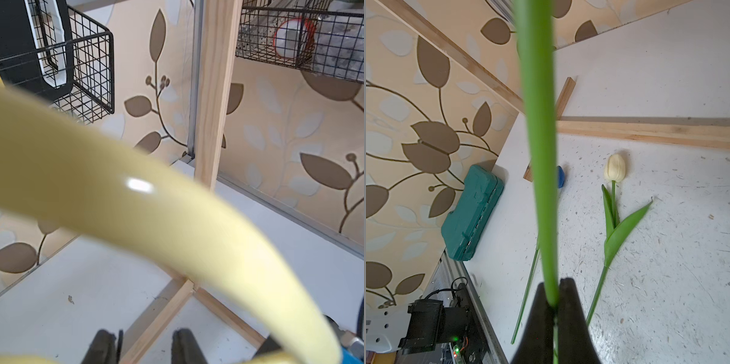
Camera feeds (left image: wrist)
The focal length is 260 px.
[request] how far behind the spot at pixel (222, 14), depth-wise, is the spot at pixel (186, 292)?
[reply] It's 23.9 centimetres farther away.
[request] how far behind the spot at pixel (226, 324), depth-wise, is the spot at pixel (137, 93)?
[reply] It's 11.6 centimetres farther away.
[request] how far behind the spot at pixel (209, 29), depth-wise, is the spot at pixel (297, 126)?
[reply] It's 39.5 centimetres farther away.
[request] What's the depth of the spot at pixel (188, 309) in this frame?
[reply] About 44.9 centimetres from the camera.
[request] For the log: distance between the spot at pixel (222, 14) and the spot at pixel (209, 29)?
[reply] Just about 1.3 centimetres.
